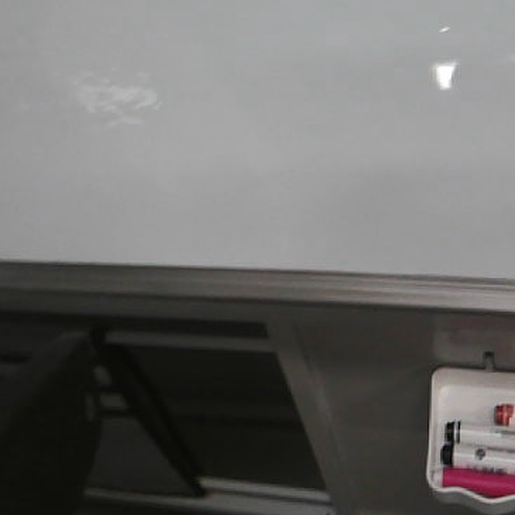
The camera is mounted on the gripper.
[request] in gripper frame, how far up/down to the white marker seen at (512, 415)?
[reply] 23.4 centimeters down
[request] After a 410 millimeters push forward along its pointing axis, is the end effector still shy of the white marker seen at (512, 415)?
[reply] no
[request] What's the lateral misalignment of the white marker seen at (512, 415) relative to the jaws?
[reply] 12.5 centimeters to the right
